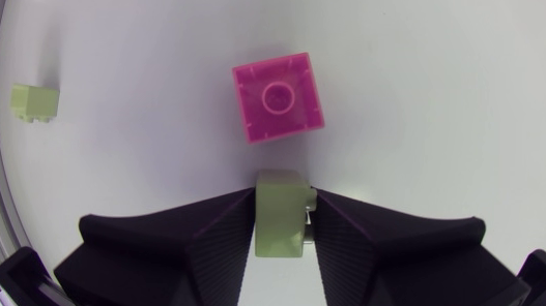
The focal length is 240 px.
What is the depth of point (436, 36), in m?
0.121
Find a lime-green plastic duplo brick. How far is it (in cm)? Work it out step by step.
Position in the image: (285, 192)
Edges: (256, 213), (305, 214)
Size in the image = sqrt((305 - 256)^2 + (214 - 213)^2) = 49 px
Actual size ≈ 1.9 cm
Depth = focal length * actual size / size in the image = 240 * 1.9 / 49 = 9.3 cm
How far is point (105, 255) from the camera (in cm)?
3.6
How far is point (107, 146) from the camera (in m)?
0.110
